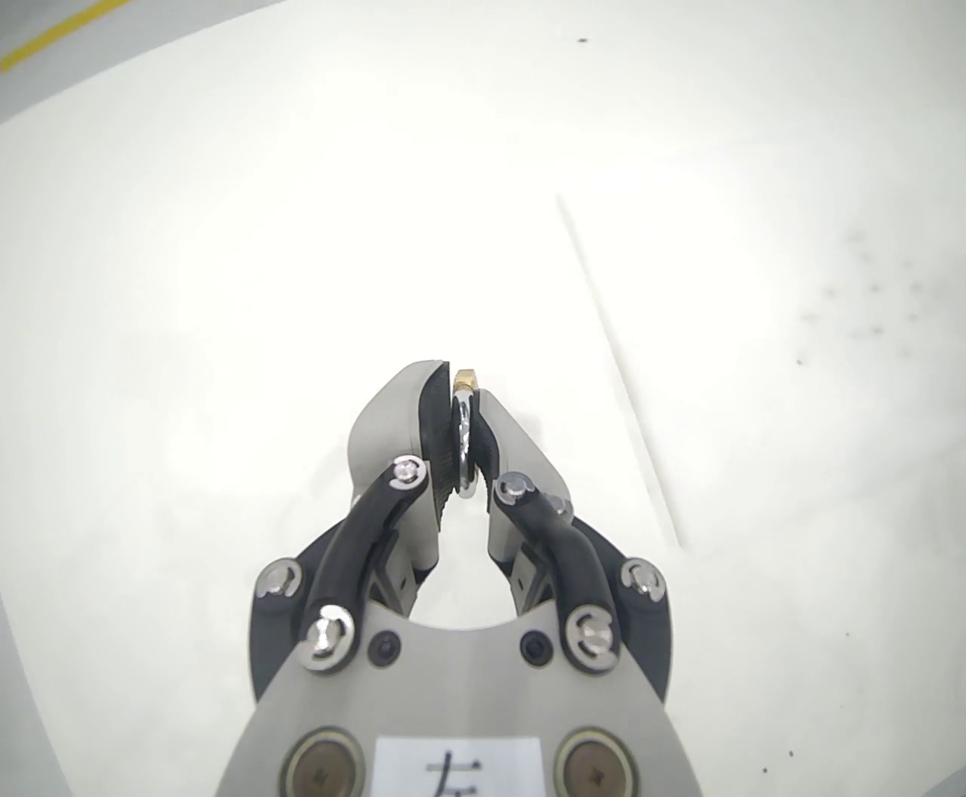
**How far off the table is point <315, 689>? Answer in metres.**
0.127 m

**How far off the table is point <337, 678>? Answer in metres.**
0.126 m

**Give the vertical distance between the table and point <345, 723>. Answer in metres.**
0.131 m

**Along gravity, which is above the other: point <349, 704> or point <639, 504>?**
point <349, 704>

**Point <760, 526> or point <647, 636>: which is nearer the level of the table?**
point <760, 526>

